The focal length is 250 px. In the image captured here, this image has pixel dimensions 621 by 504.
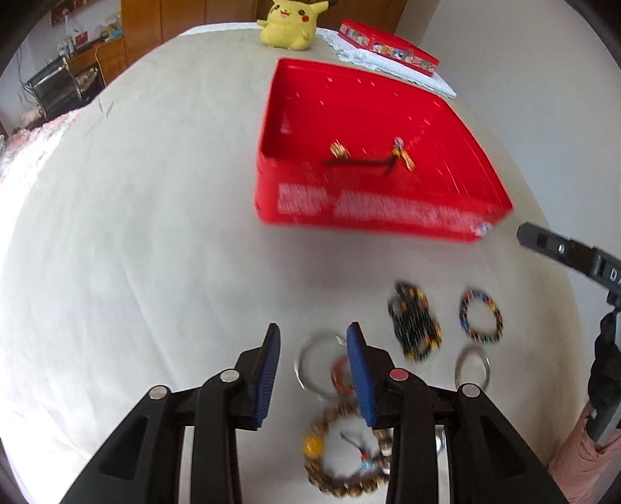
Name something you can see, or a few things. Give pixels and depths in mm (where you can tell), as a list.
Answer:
- bed (134, 234): 172 mm
- silver bangle (313, 354)
- black bracelet (417, 326)
- red box (353, 218): 196 mm
- coloured bracelet (481, 322)

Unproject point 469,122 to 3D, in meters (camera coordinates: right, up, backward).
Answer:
(0.394, 0.334, -0.452)

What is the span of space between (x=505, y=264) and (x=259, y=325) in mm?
298

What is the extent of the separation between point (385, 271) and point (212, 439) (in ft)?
0.59

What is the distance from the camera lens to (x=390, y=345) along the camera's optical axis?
17.0cm

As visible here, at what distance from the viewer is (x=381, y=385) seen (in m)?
0.07

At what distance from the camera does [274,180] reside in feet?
0.51

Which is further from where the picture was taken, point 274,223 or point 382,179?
point 274,223

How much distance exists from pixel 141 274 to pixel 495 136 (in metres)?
0.79

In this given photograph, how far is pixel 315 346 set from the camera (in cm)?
16.1

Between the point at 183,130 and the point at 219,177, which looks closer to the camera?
the point at 219,177

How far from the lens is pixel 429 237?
226 mm

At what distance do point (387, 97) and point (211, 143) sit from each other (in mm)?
257

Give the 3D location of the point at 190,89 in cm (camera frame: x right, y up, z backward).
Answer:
(-18.9, 26.1, -28.9)

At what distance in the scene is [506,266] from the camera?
0.24 meters

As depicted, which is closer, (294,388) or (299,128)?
(294,388)

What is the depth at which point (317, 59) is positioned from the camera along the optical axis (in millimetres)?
423

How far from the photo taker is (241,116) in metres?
0.26
